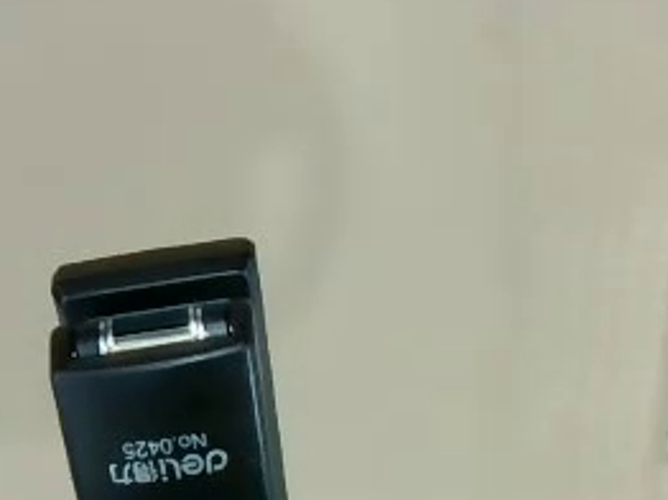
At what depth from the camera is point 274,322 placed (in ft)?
1.283

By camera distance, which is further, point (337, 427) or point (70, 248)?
point (337, 427)

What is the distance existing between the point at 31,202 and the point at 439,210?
0.543ft

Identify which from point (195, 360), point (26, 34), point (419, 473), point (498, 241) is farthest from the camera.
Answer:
point (419, 473)

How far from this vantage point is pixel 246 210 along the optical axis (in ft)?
1.213

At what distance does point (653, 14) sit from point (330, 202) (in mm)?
160

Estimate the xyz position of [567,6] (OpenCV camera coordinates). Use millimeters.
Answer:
(96, -99, 361)

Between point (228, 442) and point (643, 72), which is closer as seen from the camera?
point (228, 442)

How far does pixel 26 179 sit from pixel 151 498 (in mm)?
254

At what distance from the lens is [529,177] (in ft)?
1.270

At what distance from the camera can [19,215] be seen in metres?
0.352

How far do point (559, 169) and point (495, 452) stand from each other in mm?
142

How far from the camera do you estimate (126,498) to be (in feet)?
0.391

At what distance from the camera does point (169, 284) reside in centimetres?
12.6

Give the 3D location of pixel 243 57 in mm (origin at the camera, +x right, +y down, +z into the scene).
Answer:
(-33, -73, 346)

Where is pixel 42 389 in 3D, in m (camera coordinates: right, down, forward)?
(-0.125, 0.059, 0.382)

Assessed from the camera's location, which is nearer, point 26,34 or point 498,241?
point 26,34

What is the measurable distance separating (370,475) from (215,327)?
1.058ft

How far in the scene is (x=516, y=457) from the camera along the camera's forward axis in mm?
441

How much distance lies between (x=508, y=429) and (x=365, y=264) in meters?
0.116

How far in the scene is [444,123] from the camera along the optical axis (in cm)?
37.1

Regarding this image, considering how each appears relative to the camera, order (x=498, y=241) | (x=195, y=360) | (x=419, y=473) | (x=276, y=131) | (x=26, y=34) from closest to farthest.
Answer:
(x=195, y=360)
(x=26, y=34)
(x=276, y=131)
(x=498, y=241)
(x=419, y=473)

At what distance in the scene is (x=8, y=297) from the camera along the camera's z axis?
36.4 centimetres
